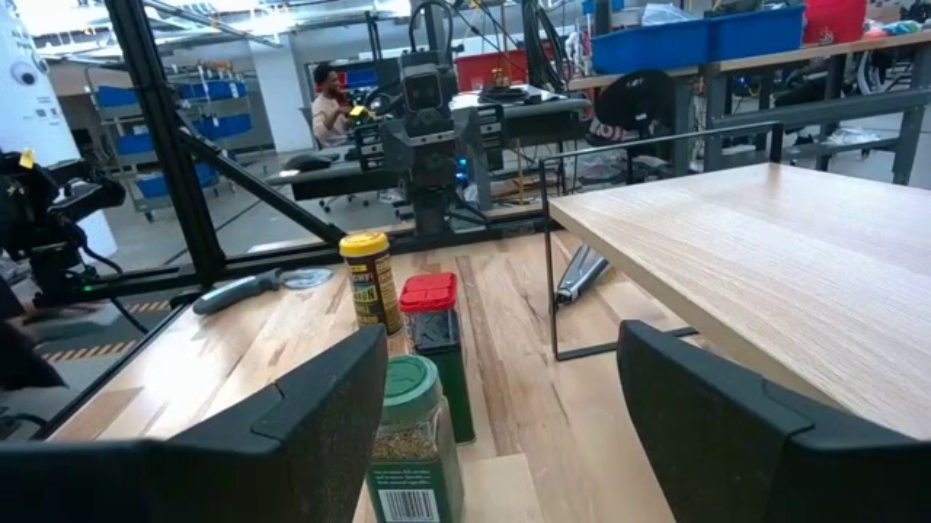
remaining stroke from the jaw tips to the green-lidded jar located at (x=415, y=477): 87 mm
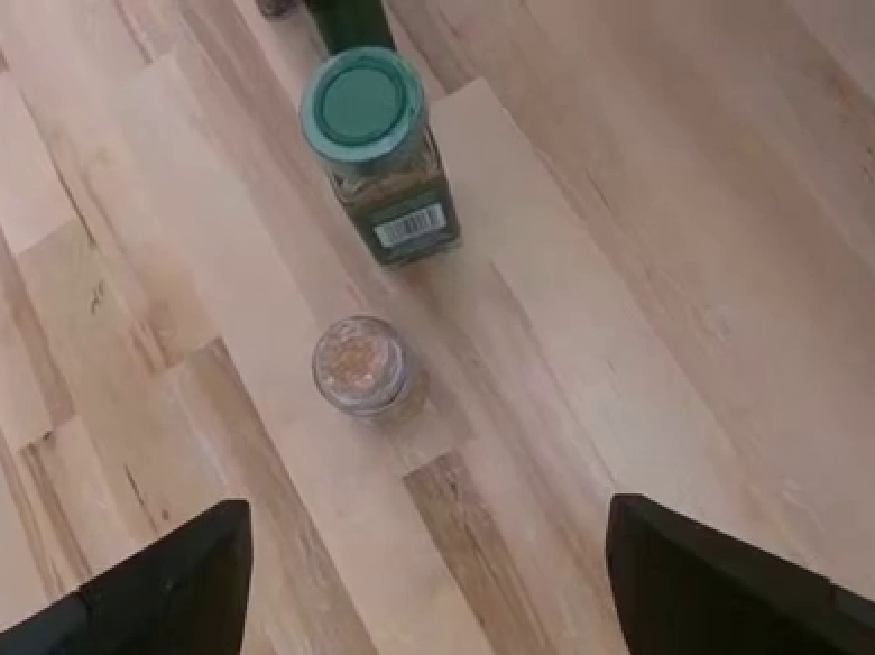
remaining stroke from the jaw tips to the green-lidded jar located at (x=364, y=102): 182 mm
